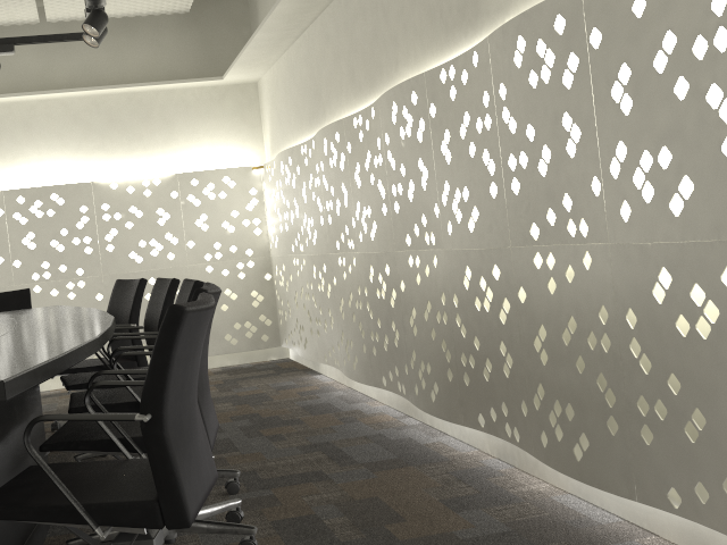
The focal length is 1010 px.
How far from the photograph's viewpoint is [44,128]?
6.87 meters

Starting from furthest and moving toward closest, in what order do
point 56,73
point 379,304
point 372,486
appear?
point 56,73 → point 379,304 → point 372,486

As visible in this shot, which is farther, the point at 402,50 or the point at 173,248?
the point at 173,248

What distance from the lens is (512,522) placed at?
2.87 metres

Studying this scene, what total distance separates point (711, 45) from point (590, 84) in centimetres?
49

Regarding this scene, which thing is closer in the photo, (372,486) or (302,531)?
(302,531)

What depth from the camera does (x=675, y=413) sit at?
238 cm

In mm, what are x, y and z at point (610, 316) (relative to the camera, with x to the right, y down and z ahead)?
(622, 110, 2609)

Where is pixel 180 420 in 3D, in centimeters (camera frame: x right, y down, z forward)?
(-38, 31, 206)

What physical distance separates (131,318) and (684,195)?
3.05 meters

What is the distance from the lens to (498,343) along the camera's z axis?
333 centimetres

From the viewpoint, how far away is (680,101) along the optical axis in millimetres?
2197

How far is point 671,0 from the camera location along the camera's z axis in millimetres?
2208

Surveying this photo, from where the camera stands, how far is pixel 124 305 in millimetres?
4866

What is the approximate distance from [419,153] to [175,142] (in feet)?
12.0

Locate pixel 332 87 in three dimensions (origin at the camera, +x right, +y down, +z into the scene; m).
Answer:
(-0.16, -0.96, 5.24)

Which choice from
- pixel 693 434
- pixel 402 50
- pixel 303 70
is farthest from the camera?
pixel 303 70

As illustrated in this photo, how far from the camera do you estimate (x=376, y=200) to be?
445cm

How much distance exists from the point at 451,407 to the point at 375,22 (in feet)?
5.66

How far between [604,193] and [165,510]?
132cm

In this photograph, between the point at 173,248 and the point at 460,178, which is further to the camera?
the point at 173,248

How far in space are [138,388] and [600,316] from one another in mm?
1703

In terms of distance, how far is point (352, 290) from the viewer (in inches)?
200
